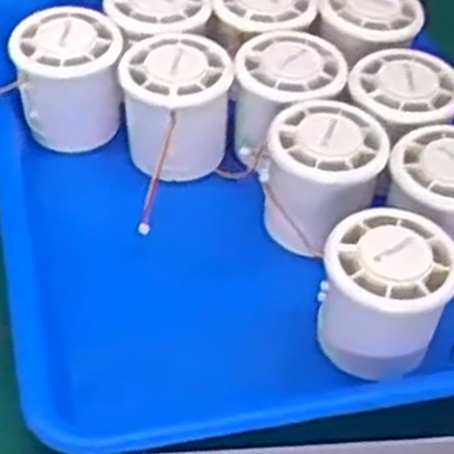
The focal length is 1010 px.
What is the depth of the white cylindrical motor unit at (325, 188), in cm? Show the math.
Opposite edges: (320, 99), (320, 256)
Actual size ≈ 7.6 cm
Apparent size = 256 - 99 = 157 px
Depth = focal length * actual size / apparent size = 1010 * 7.6 / 157 = 48.9 cm
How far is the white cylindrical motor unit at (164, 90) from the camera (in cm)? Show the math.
Opposite edges: (175, 33), (175, 182)
Actual size ≈ 7.8 cm
Apparent size = 182 - 33 = 149 px
Depth = focal length * actual size / apparent size = 1010 * 7.8 / 149 = 52.9 cm
